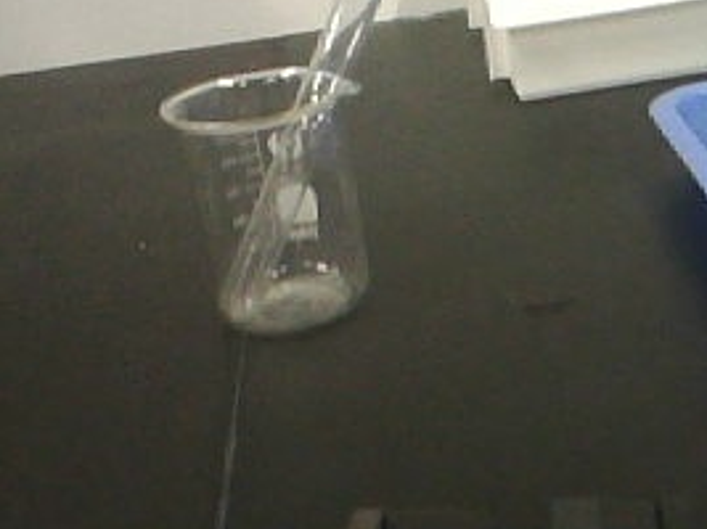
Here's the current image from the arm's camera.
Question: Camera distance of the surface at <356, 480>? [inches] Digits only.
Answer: 17.9

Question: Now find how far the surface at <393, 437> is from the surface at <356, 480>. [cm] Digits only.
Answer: 2.7

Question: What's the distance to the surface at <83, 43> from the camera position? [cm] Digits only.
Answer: 106.3

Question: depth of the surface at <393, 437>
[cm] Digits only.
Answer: 47.7

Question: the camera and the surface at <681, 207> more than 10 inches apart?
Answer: yes

